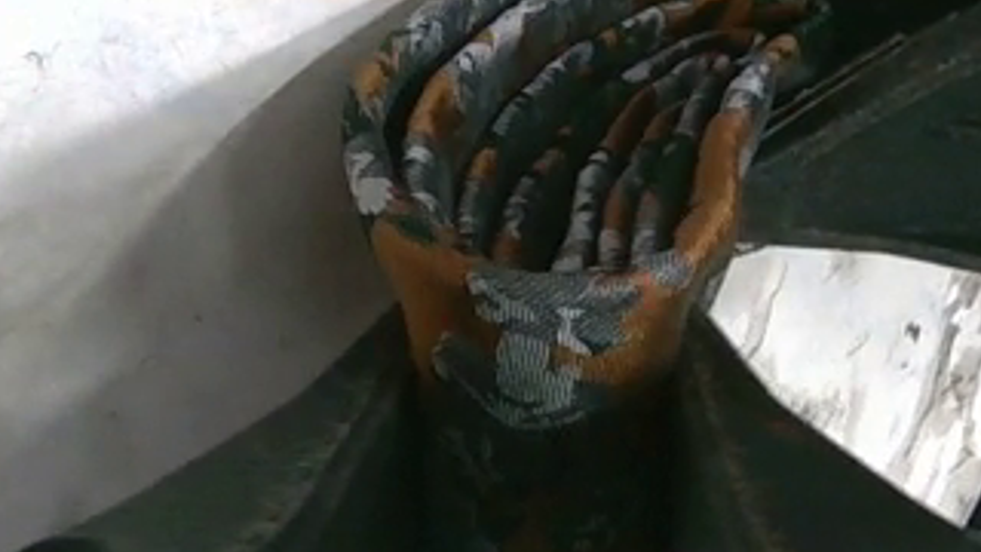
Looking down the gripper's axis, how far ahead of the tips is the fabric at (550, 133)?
Approx. 2.3 cm
